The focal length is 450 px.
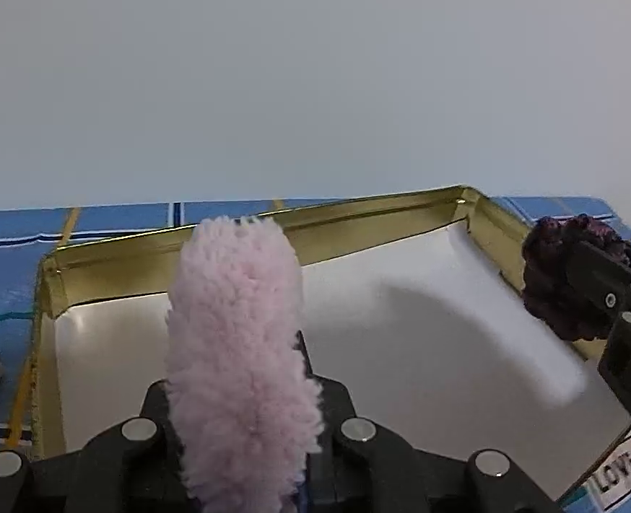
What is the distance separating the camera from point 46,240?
25.2cm

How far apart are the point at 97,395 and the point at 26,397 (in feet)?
0.13

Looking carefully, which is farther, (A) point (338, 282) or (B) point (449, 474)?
(A) point (338, 282)

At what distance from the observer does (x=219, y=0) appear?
0.770 ft

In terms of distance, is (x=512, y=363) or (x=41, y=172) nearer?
(x=512, y=363)

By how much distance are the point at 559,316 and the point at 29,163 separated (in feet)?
1.08

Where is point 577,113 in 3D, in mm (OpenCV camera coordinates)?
(269, -134, 373)

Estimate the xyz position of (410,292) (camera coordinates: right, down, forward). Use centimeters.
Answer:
(5.6, 2.1, 25.6)

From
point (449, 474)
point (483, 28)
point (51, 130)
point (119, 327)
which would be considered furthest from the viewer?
point (483, 28)

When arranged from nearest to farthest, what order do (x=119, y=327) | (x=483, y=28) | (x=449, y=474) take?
(x=449, y=474)
(x=119, y=327)
(x=483, y=28)

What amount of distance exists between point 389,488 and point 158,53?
26.5cm

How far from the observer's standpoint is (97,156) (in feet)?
0.89

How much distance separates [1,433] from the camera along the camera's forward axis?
0.15m

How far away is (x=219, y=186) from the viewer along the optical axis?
31.5 centimetres

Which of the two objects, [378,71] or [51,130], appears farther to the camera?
[378,71]

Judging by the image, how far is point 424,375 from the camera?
0.21 metres

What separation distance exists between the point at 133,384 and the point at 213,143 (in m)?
0.18

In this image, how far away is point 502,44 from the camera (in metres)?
0.31

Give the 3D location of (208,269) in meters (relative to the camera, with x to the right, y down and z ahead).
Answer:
(-0.021, 0.003, 0.084)

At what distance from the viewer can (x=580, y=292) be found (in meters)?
0.16

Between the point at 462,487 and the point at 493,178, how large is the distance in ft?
1.18

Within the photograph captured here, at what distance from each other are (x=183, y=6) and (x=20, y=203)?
18.3 centimetres

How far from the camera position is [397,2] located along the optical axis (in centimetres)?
26.5
